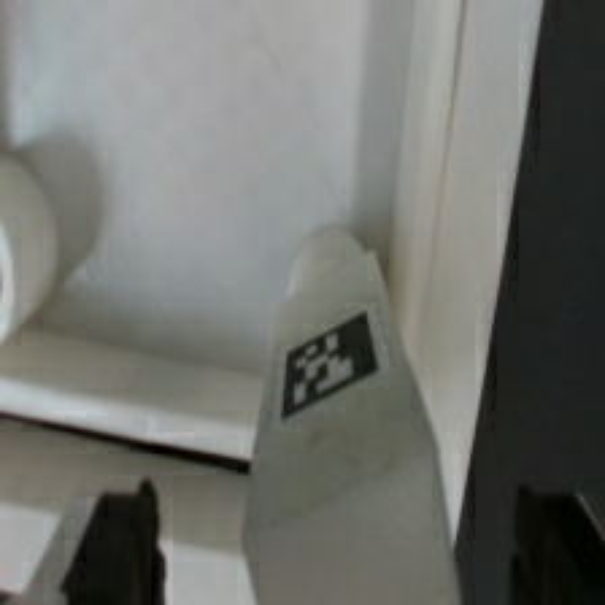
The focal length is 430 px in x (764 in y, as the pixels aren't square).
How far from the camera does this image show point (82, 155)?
0.147 meters

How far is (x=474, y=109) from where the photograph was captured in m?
0.120

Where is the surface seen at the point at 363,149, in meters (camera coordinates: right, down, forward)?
(0.019, -0.029, 0.147)

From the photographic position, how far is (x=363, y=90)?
0.144 m

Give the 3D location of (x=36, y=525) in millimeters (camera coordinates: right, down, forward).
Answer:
(-91, 43, 145)

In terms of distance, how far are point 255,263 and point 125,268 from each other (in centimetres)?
4.6

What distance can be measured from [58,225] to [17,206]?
1.6 cm

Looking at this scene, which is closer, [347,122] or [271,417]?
[271,417]

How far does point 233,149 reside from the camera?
0.147 m

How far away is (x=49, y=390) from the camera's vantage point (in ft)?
0.451

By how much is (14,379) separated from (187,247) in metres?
0.059

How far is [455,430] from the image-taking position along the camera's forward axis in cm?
13.7

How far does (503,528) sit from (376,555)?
0.135 meters

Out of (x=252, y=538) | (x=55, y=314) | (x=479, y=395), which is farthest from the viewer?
(x=55, y=314)

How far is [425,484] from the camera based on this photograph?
0.215ft

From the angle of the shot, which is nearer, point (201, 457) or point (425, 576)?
point (425, 576)

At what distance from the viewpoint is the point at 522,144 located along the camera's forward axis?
0.151m

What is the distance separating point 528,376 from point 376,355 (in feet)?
0.349

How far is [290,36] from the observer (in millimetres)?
141

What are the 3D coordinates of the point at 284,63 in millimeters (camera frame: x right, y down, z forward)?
(-7, -44, 143)

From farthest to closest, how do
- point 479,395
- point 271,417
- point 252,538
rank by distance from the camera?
point 479,395
point 271,417
point 252,538

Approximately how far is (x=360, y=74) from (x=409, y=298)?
4.6 centimetres
